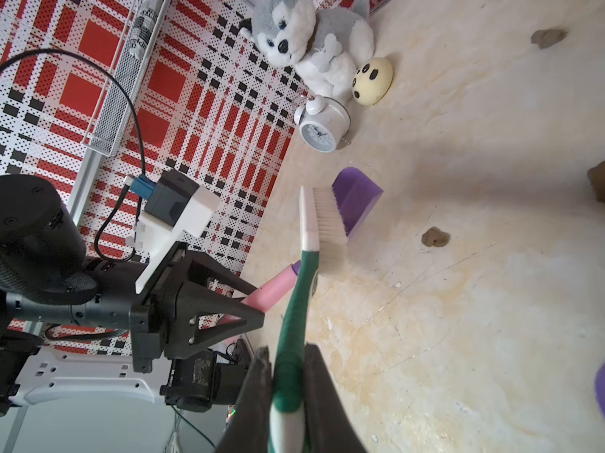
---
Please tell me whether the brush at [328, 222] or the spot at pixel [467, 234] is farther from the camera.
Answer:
Of the brush at [328, 222] and the spot at pixel [467, 234], the one sitting further away is the spot at pixel [467, 234].
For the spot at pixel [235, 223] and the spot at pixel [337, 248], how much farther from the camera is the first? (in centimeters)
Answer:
The range offset of the spot at pixel [235, 223] beyond the spot at pixel [337, 248] is 58.1 centimetres.
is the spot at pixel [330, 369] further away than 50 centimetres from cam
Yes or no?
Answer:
no
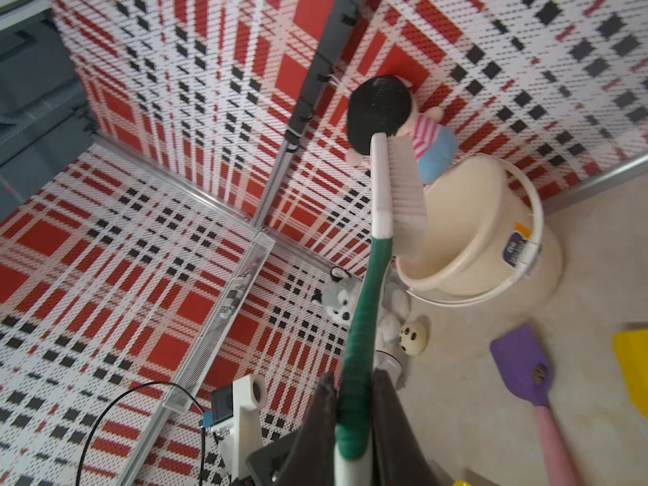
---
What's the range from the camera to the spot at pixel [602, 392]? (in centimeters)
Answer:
The spot at pixel [602, 392] is at a depth of 27.7 centimetres.
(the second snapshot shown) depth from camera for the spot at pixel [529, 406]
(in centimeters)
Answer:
The spot at pixel [529, 406] appears at a camera distance of 34.0 centimetres.
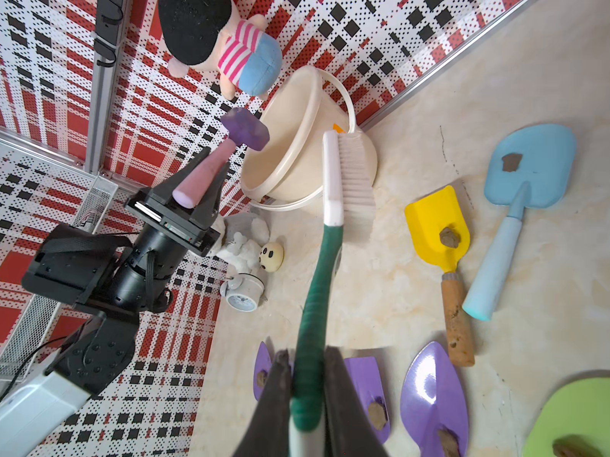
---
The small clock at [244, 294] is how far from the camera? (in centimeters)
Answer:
The small clock at [244, 294] appears at a camera distance of 58.0 centimetres.
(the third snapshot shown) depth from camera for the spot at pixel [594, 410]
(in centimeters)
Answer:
The z-distance from the camera to the spot at pixel [594, 410] is 19.1 centimetres.
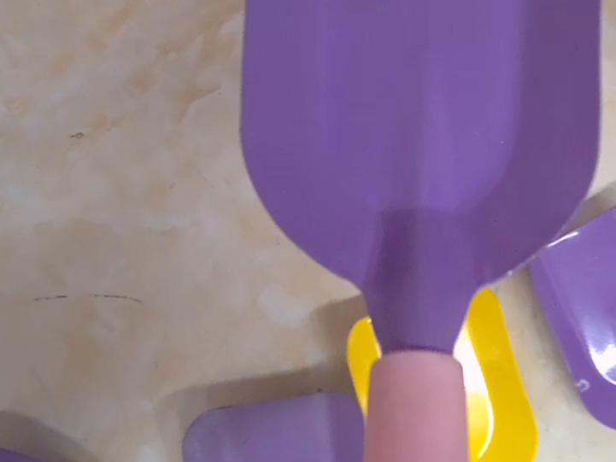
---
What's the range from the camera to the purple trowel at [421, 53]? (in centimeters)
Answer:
The purple trowel at [421, 53] lies at roughly 11.3 centimetres from the camera.
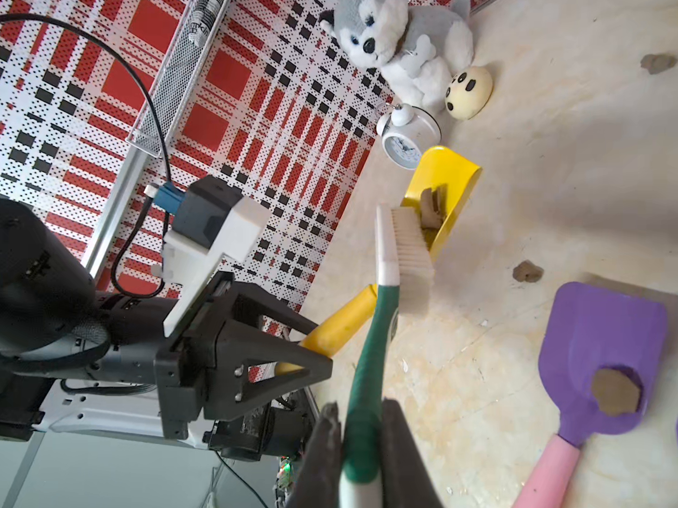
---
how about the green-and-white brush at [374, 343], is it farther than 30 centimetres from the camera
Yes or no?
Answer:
no
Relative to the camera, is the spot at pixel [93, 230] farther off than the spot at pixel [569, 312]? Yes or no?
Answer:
yes
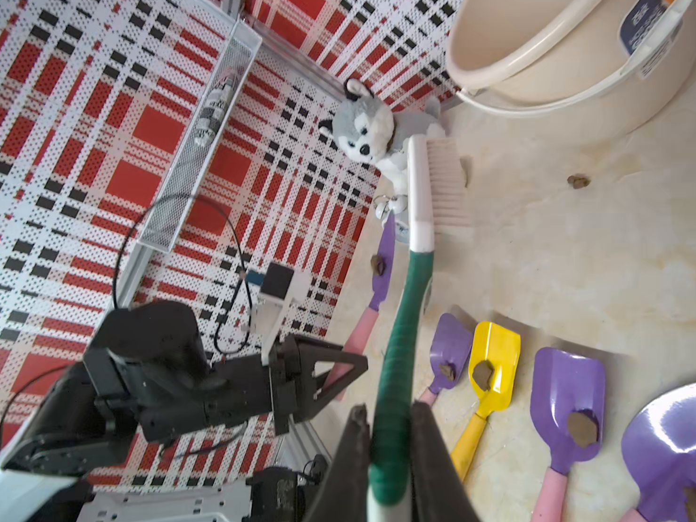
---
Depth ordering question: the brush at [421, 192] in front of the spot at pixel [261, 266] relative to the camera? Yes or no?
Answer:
yes
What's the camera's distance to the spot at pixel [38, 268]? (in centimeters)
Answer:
The image puts the spot at pixel [38, 268] at a depth of 63.2 centimetres.
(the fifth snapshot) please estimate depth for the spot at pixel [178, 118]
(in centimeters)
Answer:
In camera coordinates, the spot at pixel [178, 118] has a depth of 58.5 centimetres.
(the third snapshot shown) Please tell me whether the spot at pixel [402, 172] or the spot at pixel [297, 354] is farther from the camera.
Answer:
Of the two, the spot at pixel [402, 172] and the spot at pixel [297, 354], the farther is the spot at pixel [402, 172].
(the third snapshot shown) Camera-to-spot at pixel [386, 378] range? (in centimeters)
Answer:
Along the camera's viewing axis, the spot at pixel [386, 378] is 32.8 centimetres out.
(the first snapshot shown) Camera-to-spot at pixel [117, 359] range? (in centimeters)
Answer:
The spot at pixel [117, 359] is at a depth of 38.1 centimetres.
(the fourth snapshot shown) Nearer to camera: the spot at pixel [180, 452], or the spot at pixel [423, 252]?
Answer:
Between the spot at pixel [423, 252] and the spot at pixel [180, 452], the nearer to the camera turns out to be the spot at pixel [423, 252].
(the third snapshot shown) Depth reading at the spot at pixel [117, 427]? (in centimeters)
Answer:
Looking through the camera, the spot at pixel [117, 427] is about 63.8 centimetres away.
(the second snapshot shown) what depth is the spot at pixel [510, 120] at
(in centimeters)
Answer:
As far as I can tell, the spot at pixel [510, 120] is 41.3 centimetres from the camera.
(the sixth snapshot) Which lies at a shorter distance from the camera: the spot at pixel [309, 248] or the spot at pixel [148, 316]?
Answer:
In the comparison between the spot at pixel [309, 248] and the spot at pixel [148, 316], the closer to the camera is the spot at pixel [148, 316].
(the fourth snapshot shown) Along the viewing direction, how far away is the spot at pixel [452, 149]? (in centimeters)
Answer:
The spot at pixel [452, 149] appears at a camera distance of 11.1 centimetres.
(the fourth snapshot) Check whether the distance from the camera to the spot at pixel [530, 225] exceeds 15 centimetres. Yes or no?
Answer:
no
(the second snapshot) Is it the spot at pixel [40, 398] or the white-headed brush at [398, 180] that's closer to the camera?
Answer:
Of the spot at pixel [40, 398] and the white-headed brush at [398, 180], the camera is closer to the white-headed brush at [398, 180].
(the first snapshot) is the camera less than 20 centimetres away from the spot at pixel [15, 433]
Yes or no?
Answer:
no
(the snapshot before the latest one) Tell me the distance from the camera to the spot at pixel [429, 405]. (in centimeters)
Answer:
The distance from the camera to the spot at pixel [429, 405] is 32.6 centimetres.
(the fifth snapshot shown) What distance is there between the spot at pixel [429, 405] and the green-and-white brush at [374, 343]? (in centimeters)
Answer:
The spot at pixel [429, 405] and the green-and-white brush at [374, 343] are 25.6 centimetres apart.
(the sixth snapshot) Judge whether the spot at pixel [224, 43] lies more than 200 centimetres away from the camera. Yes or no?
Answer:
no
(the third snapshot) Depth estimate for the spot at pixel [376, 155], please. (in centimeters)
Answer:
The range from the camera to the spot at pixel [376, 155] is 45.3 centimetres.
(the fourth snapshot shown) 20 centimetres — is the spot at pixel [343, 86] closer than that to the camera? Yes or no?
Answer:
yes
